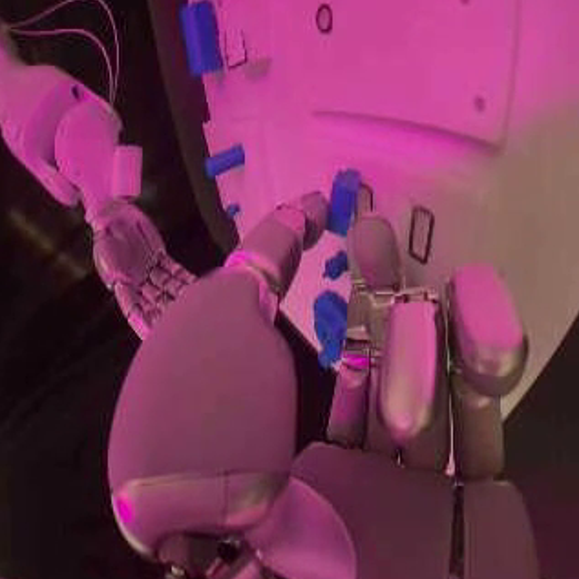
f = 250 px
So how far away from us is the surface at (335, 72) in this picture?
10.9 centimeters.
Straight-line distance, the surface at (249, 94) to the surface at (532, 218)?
21.9 centimeters.
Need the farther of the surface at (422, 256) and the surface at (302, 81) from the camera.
The surface at (302, 81).
